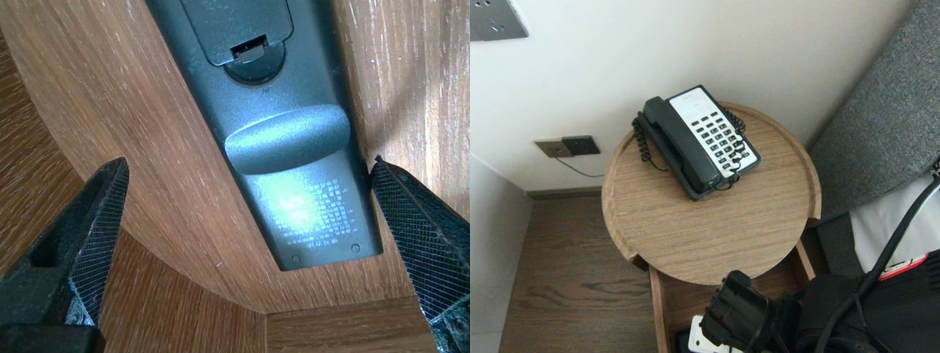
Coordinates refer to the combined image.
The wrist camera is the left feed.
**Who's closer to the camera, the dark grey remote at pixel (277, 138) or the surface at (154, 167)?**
dark grey remote at pixel (277, 138)

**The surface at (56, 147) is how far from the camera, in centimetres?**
14.8

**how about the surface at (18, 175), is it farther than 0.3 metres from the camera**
no

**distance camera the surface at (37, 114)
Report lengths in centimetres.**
13.7

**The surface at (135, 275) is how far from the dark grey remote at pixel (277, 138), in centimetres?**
11.8

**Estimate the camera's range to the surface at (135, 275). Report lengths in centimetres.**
17.3

